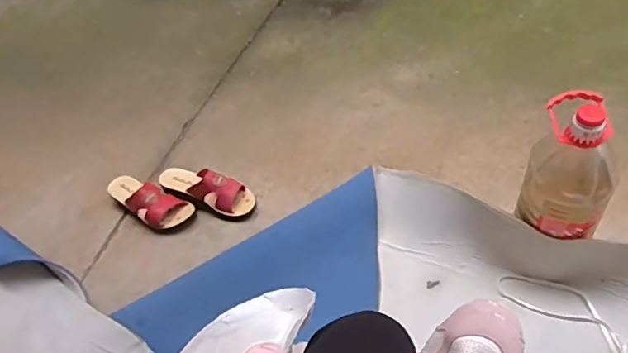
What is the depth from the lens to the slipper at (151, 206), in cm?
115.4
